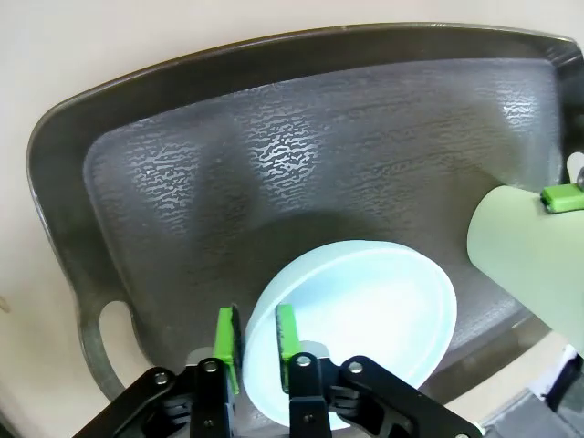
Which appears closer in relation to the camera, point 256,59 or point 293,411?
point 293,411

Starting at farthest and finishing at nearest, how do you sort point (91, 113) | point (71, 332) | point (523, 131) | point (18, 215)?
1. point (523, 131)
2. point (71, 332)
3. point (18, 215)
4. point (91, 113)

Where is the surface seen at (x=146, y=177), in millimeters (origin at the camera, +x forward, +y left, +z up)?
(154, 69, 24)

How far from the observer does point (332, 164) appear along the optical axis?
6.78 inches

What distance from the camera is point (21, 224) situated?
0.480ft

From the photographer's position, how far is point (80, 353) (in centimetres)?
17.9

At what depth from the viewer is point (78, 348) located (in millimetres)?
177

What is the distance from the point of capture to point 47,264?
0.516 ft

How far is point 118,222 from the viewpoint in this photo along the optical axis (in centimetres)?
15.7

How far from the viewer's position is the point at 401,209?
190mm

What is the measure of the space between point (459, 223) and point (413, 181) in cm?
5.2

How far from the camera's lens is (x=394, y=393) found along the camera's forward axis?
0.087 meters

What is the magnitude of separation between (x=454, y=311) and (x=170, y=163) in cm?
16.2

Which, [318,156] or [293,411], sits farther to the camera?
[318,156]

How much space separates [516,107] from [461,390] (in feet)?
0.785

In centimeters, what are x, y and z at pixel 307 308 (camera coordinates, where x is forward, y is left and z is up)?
(15.8, -1.1, -4.0)

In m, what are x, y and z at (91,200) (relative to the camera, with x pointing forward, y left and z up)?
(0.149, 0.099, 0.013)

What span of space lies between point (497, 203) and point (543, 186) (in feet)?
0.258

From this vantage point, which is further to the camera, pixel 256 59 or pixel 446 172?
pixel 446 172

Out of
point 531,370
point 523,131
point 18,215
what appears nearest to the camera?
point 18,215

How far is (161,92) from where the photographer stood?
0.429 feet

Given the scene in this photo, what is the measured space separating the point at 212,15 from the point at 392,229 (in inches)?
6.17

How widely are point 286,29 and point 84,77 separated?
0.347 feet
